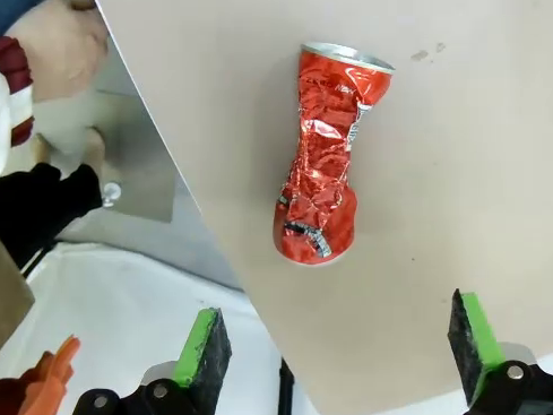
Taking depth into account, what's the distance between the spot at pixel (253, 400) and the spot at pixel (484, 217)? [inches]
39 inches
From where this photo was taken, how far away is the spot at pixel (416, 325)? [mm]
319 millimetres
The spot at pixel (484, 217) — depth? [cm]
27 centimetres
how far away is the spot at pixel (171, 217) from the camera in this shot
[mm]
1293 millimetres
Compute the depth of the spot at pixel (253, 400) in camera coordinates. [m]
1.08 metres
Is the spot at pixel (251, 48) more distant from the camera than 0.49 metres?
no
